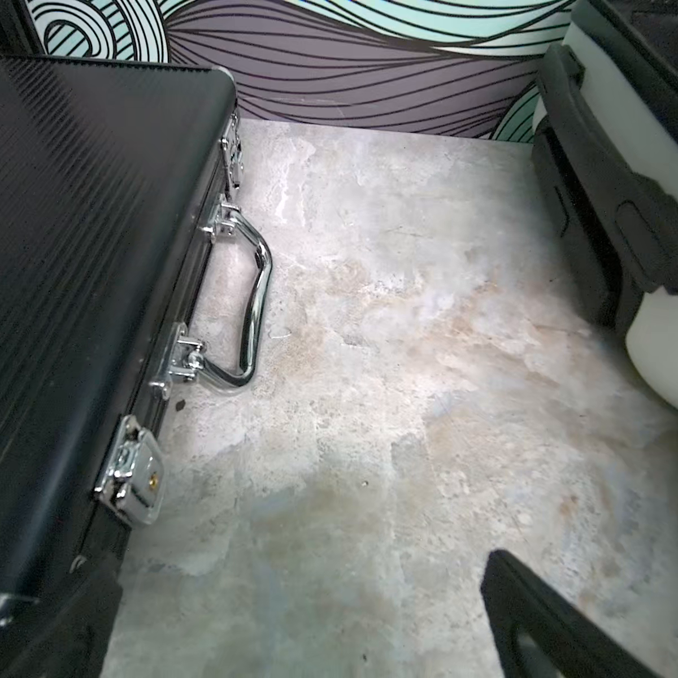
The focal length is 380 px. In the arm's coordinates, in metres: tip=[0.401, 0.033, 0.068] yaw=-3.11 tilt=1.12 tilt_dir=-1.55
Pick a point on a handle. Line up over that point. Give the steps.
Handle: pixel (663, 252)
Where the gripper would land: (296, 590)
Gap right in the picture ≈ 0.157 m
Gap up in the picture ≈ 0.111 m
Picture right, in the arm's axes = (cos(yaw), sin(yaw)) = (cos(-3.11), sin(-3.11)) = (-1.000, -0.032)
Picture up, in the arm's axes = (-sin(yaw), cos(yaw)) = (0.032, -1.000)
Move = gap right · picture right + gap up · picture up = 0.157 · (-1.000, -0.032) + 0.111 · (0.032, -1.000) = (-0.153, -0.116) m
Target = tip + move = (0.401, 0.033) + (-0.153, -0.116) = (0.248, -0.083) m
Length of the move = √((-0.153)² + (-0.116)²) = 0.192 m
Lined up already (within 0.02 m)? 0.192 ≥ 0.02, so no
